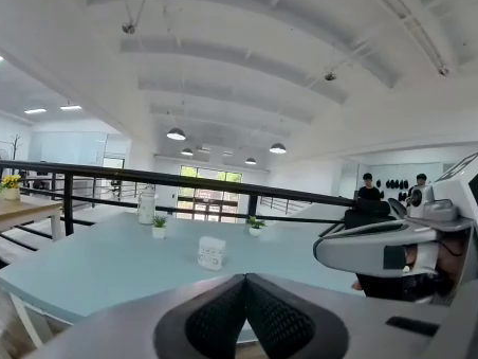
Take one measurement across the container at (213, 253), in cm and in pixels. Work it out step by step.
Physical span ≈ 7.8 cm
Edges: (197, 252), (225, 255)
Span in the image = √((225 − 197)² + (255 − 252)²) = 28 px
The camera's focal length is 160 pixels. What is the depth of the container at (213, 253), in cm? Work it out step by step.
Distance from the camera = focal length × physical span / span in the image = 160 × 7.8 / 28 = 44.6 cm
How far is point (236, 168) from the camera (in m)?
6.920
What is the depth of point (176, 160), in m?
6.747
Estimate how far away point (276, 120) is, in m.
5.136
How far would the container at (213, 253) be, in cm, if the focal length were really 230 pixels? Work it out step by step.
Distance from the camera = focal length × physical span / span in the image = 230 × 7.8 / 28 = 64.1 cm
